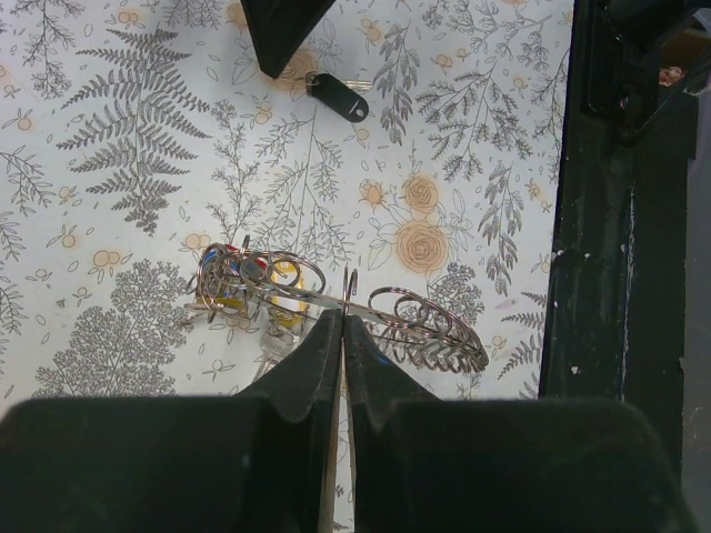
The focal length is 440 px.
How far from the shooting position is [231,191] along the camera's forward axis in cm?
31.1

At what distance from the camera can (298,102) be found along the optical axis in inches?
13.02

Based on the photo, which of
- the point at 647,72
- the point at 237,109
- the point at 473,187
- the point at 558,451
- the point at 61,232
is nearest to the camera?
the point at 558,451

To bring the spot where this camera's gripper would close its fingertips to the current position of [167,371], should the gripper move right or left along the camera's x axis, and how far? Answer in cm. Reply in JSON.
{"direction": "left", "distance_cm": 11.6}

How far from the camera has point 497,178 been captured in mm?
349

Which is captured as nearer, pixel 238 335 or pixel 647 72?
pixel 238 335

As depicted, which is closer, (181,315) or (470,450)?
(470,450)

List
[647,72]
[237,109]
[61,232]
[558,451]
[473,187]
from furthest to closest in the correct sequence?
[647,72] > [473,187] > [237,109] > [61,232] > [558,451]

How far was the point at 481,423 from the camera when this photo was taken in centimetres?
3.2

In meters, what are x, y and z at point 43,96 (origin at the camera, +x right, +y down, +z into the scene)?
(-0.210, -0.121, 0.299)

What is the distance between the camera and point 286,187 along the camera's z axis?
0.32 meters

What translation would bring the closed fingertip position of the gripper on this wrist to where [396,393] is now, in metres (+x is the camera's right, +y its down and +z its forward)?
(0.010, 0.005, -0.069)

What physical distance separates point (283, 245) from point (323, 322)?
0.610 ft

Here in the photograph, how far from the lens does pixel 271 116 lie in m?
0.33

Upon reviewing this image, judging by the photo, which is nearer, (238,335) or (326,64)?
(238,335)

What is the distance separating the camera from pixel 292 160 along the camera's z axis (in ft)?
1.06

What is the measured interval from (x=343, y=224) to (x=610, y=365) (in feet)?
0.78

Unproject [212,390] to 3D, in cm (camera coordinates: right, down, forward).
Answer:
(-8.8, 7.9, 28.6)

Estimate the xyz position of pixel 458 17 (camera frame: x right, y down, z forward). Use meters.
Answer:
(0.095, -0.217, 0.369)

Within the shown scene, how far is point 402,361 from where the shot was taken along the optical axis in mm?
312

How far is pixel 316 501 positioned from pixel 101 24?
0.37 m

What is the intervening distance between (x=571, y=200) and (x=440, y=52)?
164mm

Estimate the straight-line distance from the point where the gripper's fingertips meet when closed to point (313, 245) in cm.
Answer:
17.0

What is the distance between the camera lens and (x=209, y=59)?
1.063 feet

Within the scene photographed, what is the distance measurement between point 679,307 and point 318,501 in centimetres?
40.8

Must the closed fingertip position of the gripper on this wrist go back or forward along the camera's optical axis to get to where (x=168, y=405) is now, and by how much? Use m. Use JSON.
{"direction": "back", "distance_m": 0.116}

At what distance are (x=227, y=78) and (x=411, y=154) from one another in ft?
0.49
